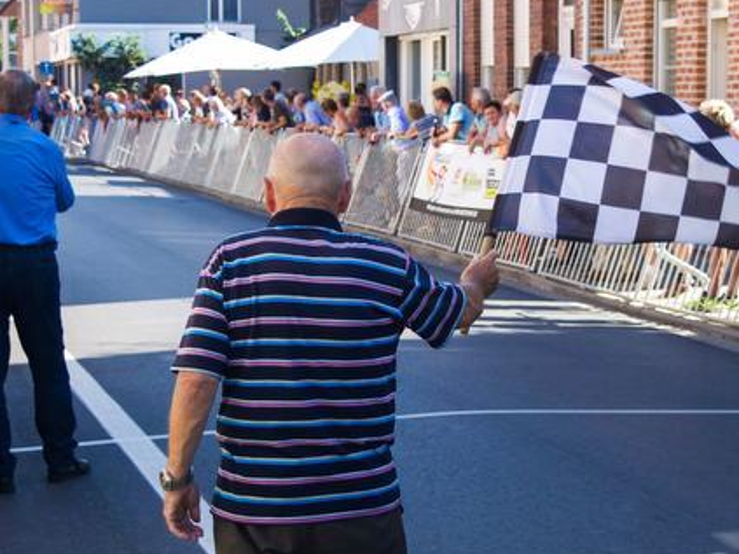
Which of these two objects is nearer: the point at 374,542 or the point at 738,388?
the point at 374,542

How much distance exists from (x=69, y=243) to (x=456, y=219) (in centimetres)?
442

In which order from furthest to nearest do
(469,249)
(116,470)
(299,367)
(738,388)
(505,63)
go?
(505,63) → (469,249) → (738,388) → (116,470) → (299,367)

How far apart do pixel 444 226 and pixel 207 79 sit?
41.4 meters

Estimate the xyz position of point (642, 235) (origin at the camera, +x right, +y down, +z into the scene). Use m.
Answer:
(0.93, -0.14, 6.74)

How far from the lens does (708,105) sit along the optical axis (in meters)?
11.6

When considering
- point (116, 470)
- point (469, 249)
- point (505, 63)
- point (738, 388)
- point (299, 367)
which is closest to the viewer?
point (299, 367)

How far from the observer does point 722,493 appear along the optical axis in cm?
876

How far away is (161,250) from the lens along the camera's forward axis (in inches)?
846

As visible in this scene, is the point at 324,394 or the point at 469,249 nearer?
the point at 324,394

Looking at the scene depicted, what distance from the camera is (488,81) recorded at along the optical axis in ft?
107

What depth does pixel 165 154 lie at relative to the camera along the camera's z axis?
39.1m

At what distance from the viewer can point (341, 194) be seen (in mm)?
4801

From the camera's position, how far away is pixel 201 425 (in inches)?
188

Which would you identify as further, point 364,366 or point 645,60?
point 645,60

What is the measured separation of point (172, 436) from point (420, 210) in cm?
1813

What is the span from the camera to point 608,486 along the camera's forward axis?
8.89m

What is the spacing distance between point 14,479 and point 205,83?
5402 centimetres

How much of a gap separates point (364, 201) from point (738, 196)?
1755cm

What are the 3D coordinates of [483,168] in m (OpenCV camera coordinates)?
(1.19, -1.13, 20.76)

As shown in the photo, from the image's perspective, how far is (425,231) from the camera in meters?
22.6

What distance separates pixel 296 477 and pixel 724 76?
18131 millimetres

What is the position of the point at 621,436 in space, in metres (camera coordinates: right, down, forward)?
(1.30, 0.82, 10.24)
